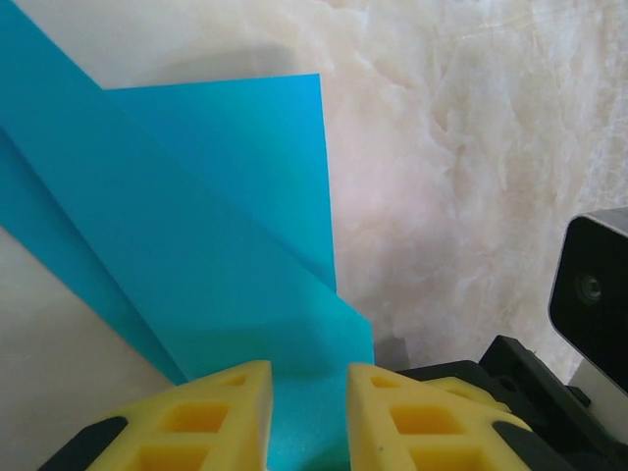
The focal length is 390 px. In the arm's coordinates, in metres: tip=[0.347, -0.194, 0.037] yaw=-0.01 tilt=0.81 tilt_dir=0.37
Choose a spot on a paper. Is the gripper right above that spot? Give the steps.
Paper: at (196, 226)
Spot straight below the gripper: (302, 374)
Gap right in the image ≈ -0.022 m
Gap up in the image ≈ 0.039 m
Image right, in the arm's axes = (cos(yaw), sin(yaw)) = (cos(-0.01), sin(-0.01)) = (1.000, -0.010)
Image up, in the arm's axes = (-sin(yaw), cos(yaw)) = (0.010, 1.000)
Move = gap right * image right + gap up * image up = -0.022 * (1.000, -0.010) + 0.039 * (0.010, 1.000) = (-0.022, 0.039) m
Goal = tip + move = (0.347, -0.194) + (-0.022, 0.039) = (0.325, -0.155) m
Length of the move = sqrt((-0.022)^2 + 0.039^2) = 0.045 m
Lined up (within 0.02 m)? 0.045 >= 0.02, so no
